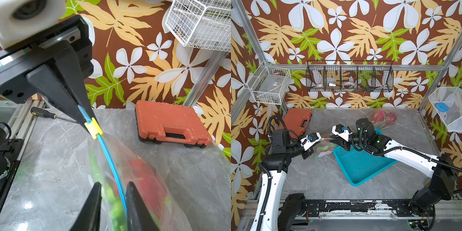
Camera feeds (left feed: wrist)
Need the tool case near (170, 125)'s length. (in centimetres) 27.0
